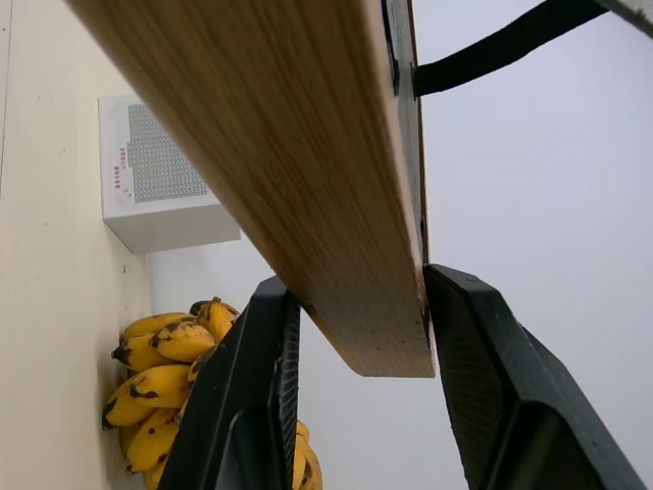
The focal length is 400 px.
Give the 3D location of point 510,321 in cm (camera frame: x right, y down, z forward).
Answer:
(3.2, 1.3, 6.7)

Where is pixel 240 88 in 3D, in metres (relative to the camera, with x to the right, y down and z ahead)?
(-0.010, -0.018, 0.047)

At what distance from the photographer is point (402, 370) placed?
114 millimetres

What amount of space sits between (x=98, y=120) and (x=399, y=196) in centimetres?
43.3

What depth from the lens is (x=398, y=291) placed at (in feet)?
0.24

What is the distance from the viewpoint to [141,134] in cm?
39.9

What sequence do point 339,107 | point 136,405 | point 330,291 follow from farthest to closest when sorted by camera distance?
point 136,405
point 330,291
point 339,107

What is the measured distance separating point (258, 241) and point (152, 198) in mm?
356

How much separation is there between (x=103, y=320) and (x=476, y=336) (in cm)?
38.3

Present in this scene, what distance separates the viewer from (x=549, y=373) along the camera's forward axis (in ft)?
0.20

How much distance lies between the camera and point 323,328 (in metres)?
0.09

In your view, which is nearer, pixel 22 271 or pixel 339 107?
pixel 339 107

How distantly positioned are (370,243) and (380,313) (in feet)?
0.08

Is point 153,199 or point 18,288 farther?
point 153,199

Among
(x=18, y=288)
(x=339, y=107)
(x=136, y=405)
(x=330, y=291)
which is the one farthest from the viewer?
(x=136, y=405)

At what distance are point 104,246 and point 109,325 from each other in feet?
0.24

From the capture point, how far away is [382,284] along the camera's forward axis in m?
0.07

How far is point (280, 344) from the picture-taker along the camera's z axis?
65mm

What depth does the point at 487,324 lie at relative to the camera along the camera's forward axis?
6.6 centimetres

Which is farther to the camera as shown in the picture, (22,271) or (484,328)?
(22,271)

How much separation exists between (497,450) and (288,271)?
0.04m

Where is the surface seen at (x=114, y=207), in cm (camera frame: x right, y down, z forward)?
(-19.5, -3.5, 37.8)

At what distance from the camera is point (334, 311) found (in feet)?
0.27
